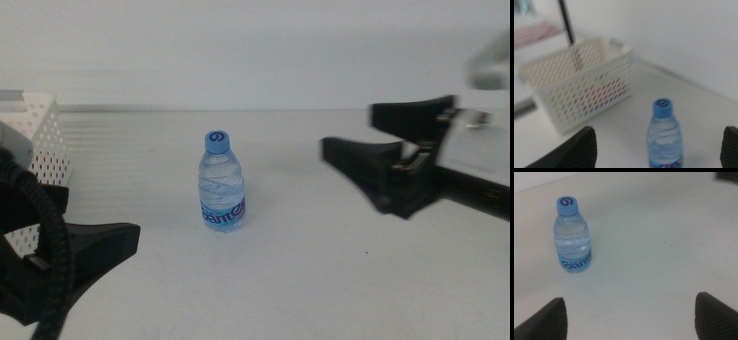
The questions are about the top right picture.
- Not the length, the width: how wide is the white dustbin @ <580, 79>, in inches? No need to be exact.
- 10 inches
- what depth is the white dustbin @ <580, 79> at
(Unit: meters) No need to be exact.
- 0.49 meters
